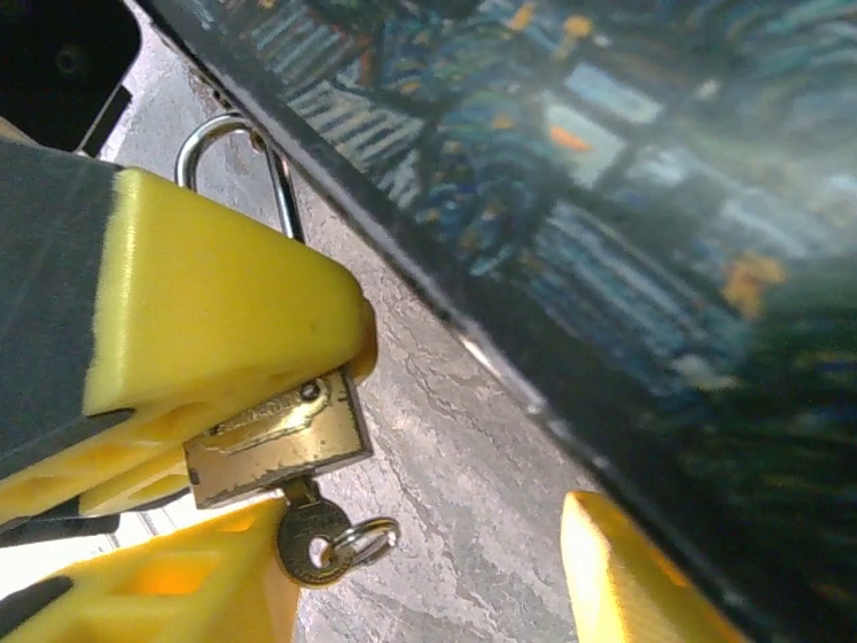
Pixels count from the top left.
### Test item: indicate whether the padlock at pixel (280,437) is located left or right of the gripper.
Looks like left.

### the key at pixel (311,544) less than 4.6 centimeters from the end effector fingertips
yes

